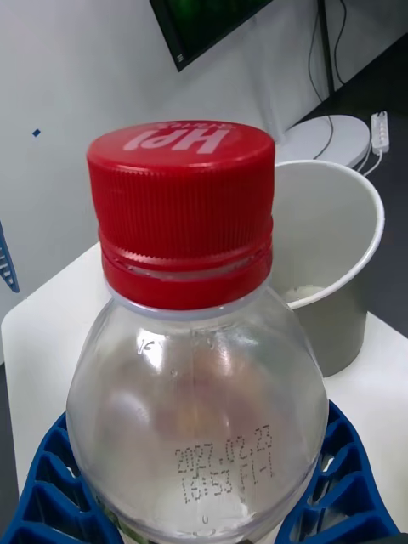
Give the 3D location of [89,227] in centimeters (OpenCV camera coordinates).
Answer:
(-57.8, -24.7, 174.7)

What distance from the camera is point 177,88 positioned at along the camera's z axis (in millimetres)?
1640

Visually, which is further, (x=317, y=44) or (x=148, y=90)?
(x=317, y=44)

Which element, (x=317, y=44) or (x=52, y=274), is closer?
(x=52, y=274)

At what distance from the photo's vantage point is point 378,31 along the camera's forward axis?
2.11 meters

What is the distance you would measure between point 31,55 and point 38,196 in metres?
0.56

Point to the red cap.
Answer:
[182,201]

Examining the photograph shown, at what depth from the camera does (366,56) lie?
2.17m

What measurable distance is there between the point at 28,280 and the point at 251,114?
1561mm

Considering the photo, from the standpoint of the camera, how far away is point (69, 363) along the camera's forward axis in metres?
0.67

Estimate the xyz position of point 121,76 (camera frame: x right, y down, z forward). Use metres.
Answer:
(-0.348, -0.884, 1.473)

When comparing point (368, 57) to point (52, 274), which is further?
point (368, 57)

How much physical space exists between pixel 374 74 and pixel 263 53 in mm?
897

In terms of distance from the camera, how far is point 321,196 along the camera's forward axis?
404mm

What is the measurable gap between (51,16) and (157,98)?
1.708ft

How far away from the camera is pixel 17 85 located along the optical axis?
1.29 m

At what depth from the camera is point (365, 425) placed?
40.2cm

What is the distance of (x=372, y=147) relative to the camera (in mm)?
1727

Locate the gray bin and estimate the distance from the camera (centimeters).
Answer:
[336, 246], 44.9 centimeters
